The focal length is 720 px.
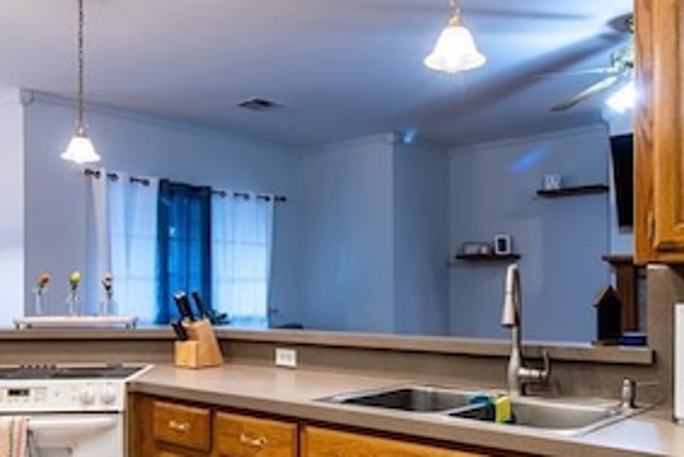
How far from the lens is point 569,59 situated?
449 centimetres

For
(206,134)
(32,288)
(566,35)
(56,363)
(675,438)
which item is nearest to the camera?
(675,438)

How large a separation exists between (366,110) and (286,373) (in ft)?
10.4

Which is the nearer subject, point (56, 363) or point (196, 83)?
point (56, 363)

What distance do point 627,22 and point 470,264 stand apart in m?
3.19

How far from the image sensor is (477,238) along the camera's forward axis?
669 centimetres

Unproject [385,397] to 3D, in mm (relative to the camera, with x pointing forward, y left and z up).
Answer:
(2267, -140, -552)

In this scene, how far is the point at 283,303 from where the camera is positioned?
6628 mm

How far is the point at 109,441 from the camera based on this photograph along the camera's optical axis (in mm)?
2497

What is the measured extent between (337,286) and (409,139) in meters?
1.47

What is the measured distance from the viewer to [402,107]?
219 inches

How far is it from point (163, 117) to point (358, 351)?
3.54 m

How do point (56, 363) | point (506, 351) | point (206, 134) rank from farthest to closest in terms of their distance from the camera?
point (206, 134), point (56, 363), point (506, 351)

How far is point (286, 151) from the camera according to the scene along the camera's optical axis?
6.82 metres

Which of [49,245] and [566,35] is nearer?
[566,35]

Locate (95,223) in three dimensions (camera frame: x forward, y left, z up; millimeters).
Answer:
(5224, 1793, 15)

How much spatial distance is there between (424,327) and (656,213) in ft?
15.8

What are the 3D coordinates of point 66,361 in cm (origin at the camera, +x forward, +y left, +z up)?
(324, 127, -62)

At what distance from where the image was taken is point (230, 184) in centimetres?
631

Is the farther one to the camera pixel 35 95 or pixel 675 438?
pixel 35 95

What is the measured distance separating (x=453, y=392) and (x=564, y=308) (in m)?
4.13

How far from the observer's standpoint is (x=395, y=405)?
2.32 meters

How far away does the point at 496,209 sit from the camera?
6587mm
